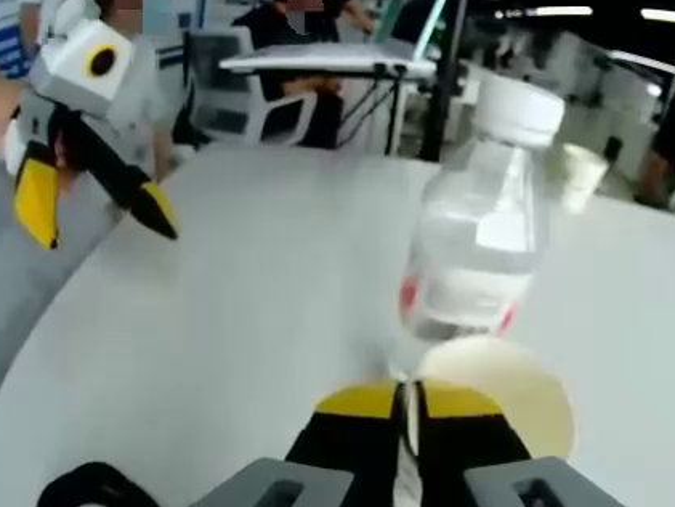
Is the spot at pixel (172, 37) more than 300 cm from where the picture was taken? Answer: No
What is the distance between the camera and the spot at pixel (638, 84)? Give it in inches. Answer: 100.5 in
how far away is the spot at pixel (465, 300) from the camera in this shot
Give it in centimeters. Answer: 12.9 cm
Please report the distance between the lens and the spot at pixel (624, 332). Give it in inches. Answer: 8.8 in
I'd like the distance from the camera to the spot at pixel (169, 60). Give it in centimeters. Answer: 180.9 cm
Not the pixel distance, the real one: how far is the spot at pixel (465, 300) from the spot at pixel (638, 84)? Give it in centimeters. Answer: 482.7 cm
